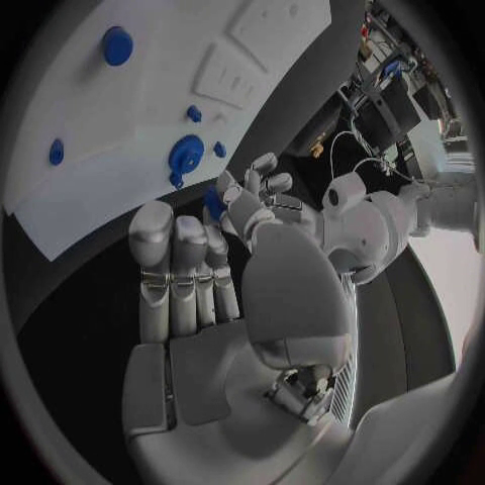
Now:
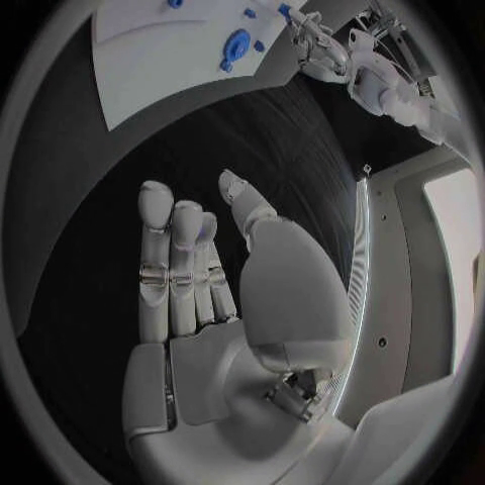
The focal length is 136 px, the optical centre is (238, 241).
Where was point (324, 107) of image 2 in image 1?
[307, 181]
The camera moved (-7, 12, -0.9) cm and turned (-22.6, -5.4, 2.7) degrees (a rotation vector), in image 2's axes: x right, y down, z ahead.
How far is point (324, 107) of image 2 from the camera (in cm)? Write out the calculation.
Same point in image 1: (307, 181)
Lens distortion: too large to triangulate
Estimated depth ~ 180.9 cm
